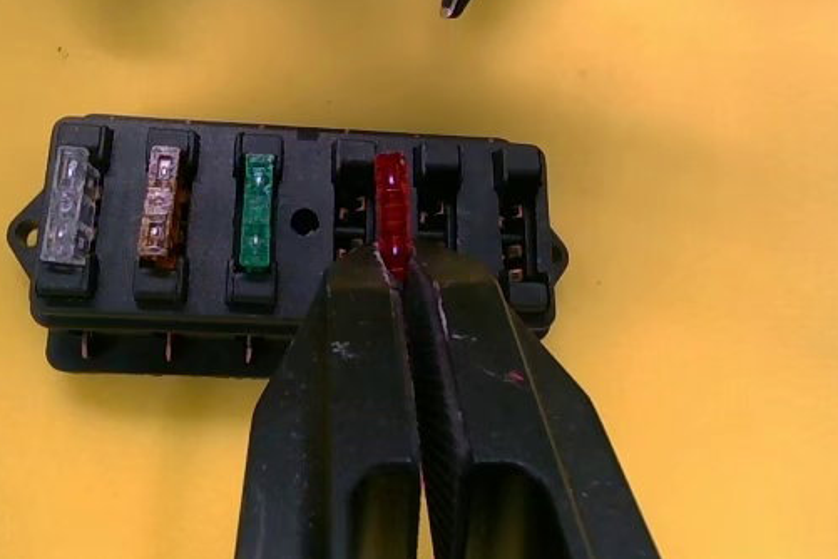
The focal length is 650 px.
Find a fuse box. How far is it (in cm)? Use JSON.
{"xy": [174, 245], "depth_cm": 10.8}
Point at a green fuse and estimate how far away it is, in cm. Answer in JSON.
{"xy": [256, 220], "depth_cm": 10.9}
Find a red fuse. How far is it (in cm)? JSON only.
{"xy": [390, 164], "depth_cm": 10.8}
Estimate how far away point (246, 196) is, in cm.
11.0
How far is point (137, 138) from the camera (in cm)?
11.5
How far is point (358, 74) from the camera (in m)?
0.153
